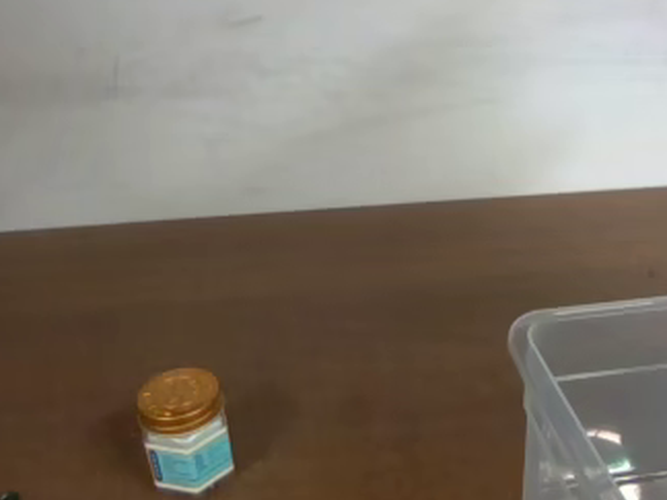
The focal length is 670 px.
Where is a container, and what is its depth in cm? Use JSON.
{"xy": [180, 400], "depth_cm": 30.8}
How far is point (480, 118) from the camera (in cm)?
60.2
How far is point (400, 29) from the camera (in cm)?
55.9
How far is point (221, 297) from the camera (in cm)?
49.1
